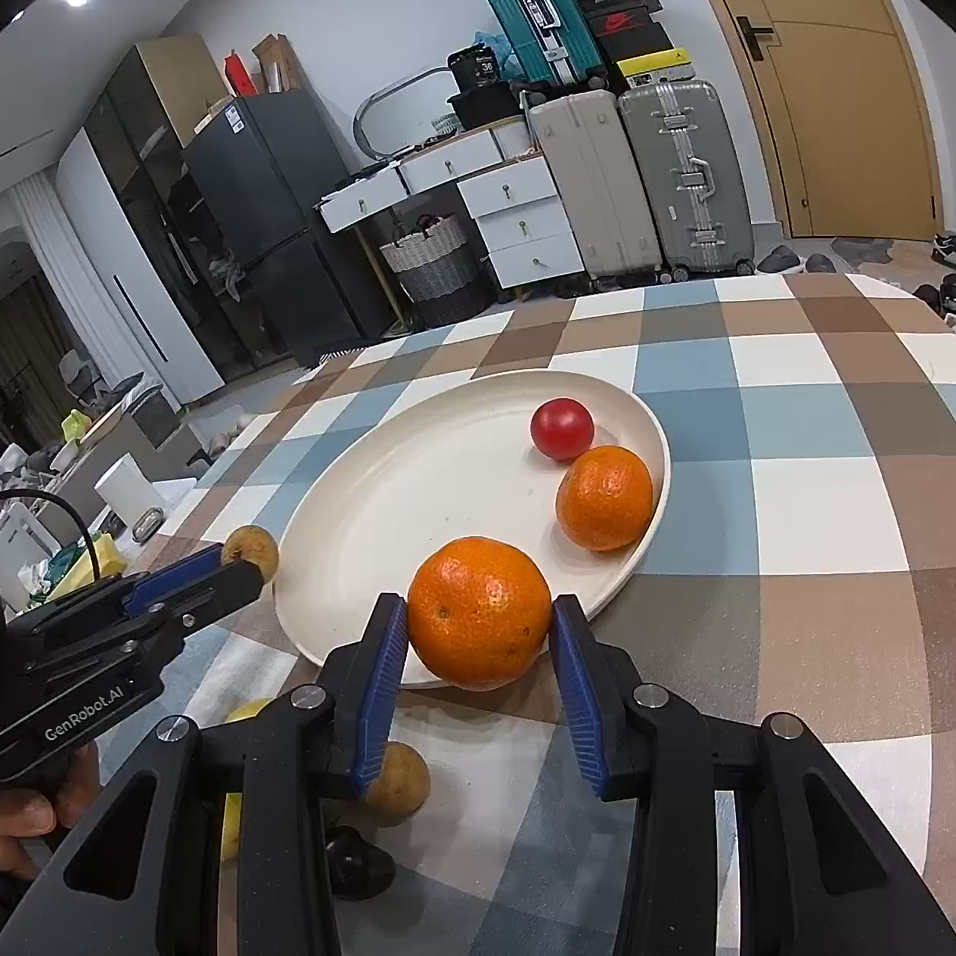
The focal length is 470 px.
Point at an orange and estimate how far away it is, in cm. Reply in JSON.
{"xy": [480, 610], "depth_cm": 11.8}
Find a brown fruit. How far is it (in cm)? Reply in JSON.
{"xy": [399, 783], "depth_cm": 13.2}
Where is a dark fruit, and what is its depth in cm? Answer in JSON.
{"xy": [358, 862], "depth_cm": 11.2}
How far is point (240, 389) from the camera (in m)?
2.97
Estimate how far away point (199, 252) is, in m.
2.26
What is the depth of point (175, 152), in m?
1.76
